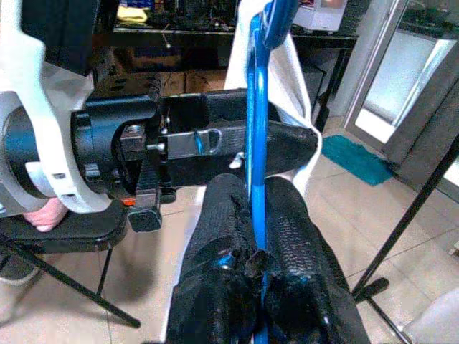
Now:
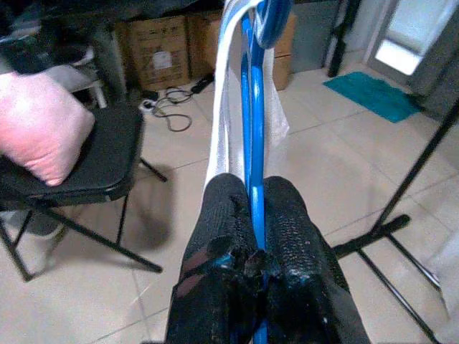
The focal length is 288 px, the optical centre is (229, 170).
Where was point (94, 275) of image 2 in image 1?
[66, 328]
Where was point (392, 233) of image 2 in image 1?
[372, 296]
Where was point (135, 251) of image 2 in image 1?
[113, 303]
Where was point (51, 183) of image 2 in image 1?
[41, 229]
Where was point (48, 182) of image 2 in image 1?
[39, 228]
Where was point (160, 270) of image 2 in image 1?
[138, 325]
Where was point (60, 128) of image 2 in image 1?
hidden
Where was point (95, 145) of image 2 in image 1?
hidden
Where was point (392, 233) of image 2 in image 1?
[372, 297]
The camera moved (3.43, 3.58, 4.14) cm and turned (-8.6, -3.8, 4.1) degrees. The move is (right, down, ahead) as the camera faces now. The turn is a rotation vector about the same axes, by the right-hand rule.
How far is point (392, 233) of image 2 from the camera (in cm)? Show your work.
Match in image 1: (372, 296)
Lens distortion: small
Without the rotation = (372, 296) rotated by (8.6, 3.8, -4.1) degrees = (396, 240)
Disparity in y = 240 - 233 = 7 px, too small to triangulate
Depth by eye: about 101.9 cm
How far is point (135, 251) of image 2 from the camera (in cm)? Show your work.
Match in image 1: (113, 303)
Lens distortion: small
Without the rotation = (113, 303) rotated by (8.6, 3.8, -4.1) degrees = (148, 258)
Disparity in x = 148 - 135 = 13 px
Pixels from centre = 148 - 229 = -81 px
Depth = (focal length * move right - pixels from centre * move ahead) / disparity = (288 * 3.43 - (-81) * 4.14) / 13 = (987.84 - (-335.34)) / 13 = 1323.18 / 13 = 101.8 cm
